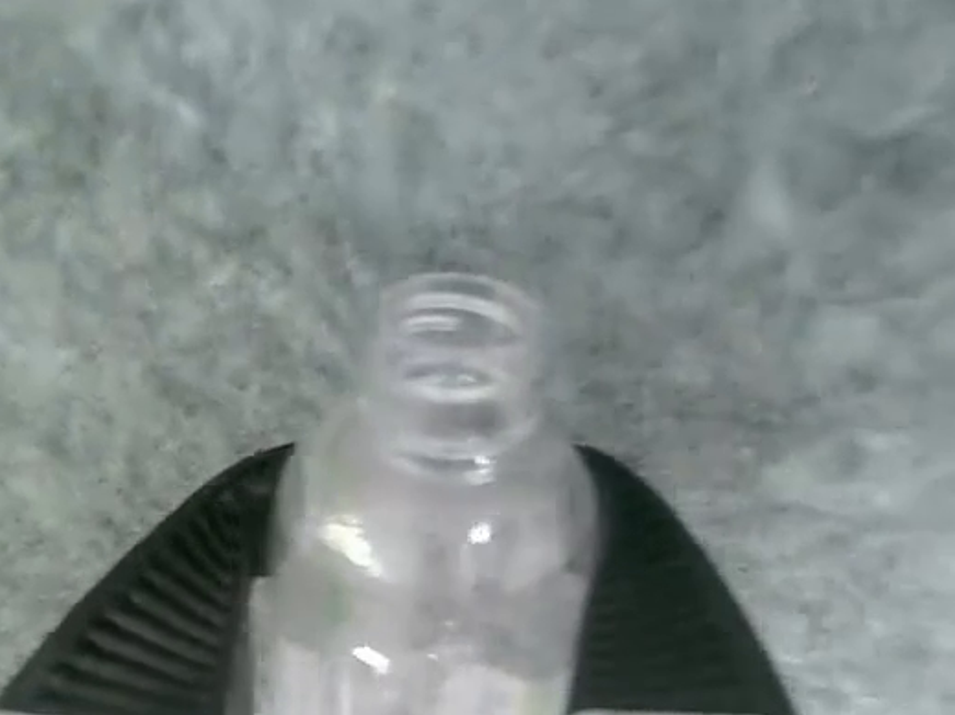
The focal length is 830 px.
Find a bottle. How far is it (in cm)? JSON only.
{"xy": [435, 541], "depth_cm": 11.6}
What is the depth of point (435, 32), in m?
0.101
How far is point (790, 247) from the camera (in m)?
0.108
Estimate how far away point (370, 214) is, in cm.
11.3
